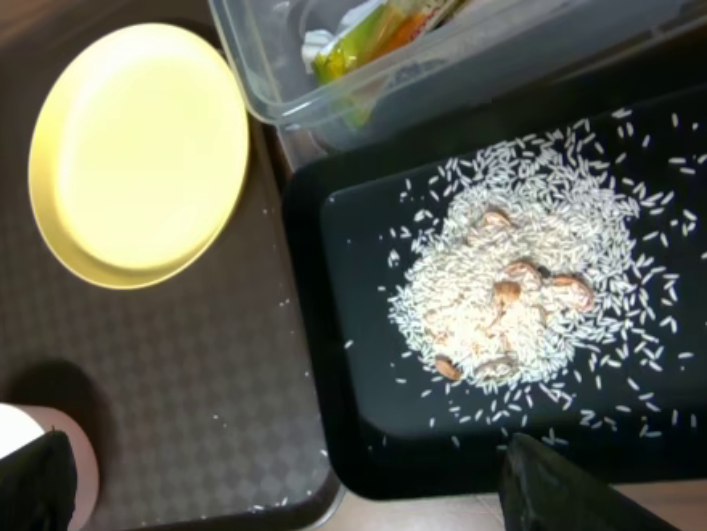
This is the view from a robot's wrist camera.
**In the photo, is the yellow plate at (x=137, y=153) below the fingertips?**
no

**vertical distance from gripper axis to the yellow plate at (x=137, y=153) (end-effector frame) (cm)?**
up: 0.2 cm

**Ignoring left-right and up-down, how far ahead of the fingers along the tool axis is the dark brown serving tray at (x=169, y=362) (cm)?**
23.8 cm

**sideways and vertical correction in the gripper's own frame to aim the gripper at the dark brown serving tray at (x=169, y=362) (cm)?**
left: 8.0 cm; down: 12.9 cm

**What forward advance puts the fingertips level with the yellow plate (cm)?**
31.3 cm

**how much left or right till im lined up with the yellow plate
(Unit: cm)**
left: 10.7 cm

